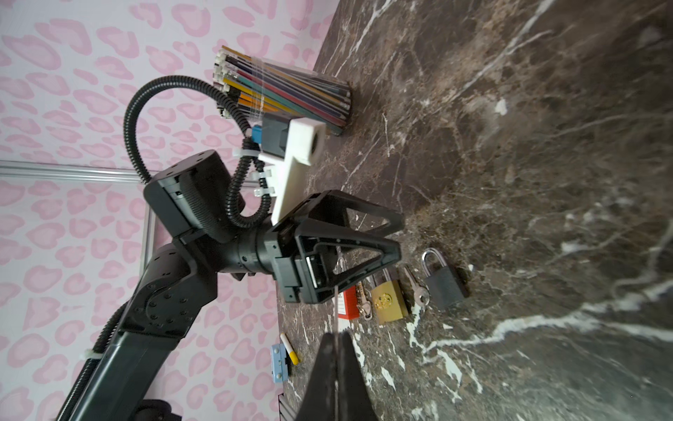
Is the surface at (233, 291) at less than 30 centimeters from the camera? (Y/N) N
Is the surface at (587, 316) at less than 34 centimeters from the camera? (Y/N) Y
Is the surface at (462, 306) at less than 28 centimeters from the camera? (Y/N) Y
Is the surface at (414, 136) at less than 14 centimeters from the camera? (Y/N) N
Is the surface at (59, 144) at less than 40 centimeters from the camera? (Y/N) N
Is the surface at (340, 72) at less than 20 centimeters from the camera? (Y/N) N
